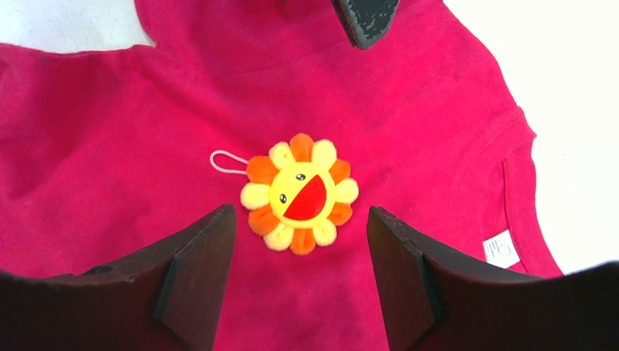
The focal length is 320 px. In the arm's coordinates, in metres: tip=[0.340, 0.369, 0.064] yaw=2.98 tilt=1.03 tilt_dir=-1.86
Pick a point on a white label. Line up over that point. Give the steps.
White label: pixel (499, 248)
Going straight down, the gripper lands at: (287, 215)
Error right in the image ~ 0.161 m
Error up in the image ~ -0.023 m
Image right, in the arm's axes = (cos(yaw), sin(yaw)) = (cos(2.98), sin(2.98)) = (-0.987, 0.161)
Image up, in the arm's axes = (-sin(yaw), cos(yaw)) = (-0.161, -0.987)
Move = error right * image right + error up * image up = 0.161 * (-0.987, 0.161) + (-0.023) * (-0.161, -0.987) = (-0.155, 0.049) m
Target = tip + move = (0.340, 0.369) + (-0.155, 0.049) = (0.185, 0.418) m
Length of the move = sqrt((-0.155)**2 + 0.049**2) = 0.163 m
Lined up before the move (within 0.02 m)? 0.163 >= 0.02, so no
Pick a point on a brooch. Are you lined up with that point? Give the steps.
Brooch: pixel (298, 193)
Going straight down, the gripper lands at: (287, 215)
Error right in the image ~ 0.005 m
Error up in the image ~ 0.012 m
Image right, in the arm's axes = (cos(yaw), sin(yaw)) = (cos(2.98), sin(2.98)) = (-0.987, 0.161)
Image up, in the arm's axes = (-sin(yaw), cos(yaw)) = (-0.161, -0.987)
Move = error right * image right + error up * image up = 0.005 * (-0.987, 0.161) + 0.012 * (-0.161, -0.987) = (-0.007, -0.011) m
Target = tip + move = (0.340, 0.369) + (-0.007, -0.011) = (0.333, 0.358) m
Length of the move = sqrt((-0.007)**2 + (-0.011)**2) = 0.013 m
Lined up (within 0.02 m)? 0.013 < 0.02, so yes
